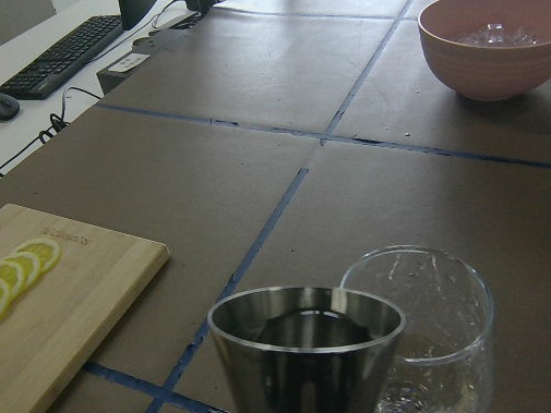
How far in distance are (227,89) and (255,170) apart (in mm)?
226

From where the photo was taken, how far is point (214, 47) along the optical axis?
939 mm

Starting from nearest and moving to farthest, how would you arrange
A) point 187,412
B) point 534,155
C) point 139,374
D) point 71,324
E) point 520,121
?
point 187,412 → point 139,374 → point 71,324 → point 534,155 → point 520,121

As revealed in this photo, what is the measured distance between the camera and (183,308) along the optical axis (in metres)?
0.474

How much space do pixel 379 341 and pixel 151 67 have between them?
851 millimetres

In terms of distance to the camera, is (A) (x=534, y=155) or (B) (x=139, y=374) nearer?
(B) (x=139, y=374)

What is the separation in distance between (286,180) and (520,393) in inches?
13.19

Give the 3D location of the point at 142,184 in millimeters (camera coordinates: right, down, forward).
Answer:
(-168, -27, 638)

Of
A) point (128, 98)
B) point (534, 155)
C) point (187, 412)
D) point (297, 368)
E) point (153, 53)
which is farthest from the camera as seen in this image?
point (153, 53)

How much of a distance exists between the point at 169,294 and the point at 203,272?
0.132ft

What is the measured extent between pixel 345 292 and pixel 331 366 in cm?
4.9

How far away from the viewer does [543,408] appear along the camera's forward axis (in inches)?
14.29

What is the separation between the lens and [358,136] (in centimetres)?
65.9

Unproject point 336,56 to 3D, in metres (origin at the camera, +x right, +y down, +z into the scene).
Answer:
(0.100, -0.246, 0.845)

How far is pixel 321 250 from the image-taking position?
0.512 metres

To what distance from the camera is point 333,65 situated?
0.823 m

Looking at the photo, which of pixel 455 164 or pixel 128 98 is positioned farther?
pixel 128 98

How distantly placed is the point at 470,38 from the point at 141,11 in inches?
25.38

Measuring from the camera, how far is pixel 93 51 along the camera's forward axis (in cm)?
127.2

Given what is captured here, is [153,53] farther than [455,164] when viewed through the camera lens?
Yes

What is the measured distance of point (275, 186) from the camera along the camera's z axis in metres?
0.601

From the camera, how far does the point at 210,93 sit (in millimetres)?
804

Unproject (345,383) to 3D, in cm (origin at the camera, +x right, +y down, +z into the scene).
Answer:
(2.1, 5.3, 14.9)
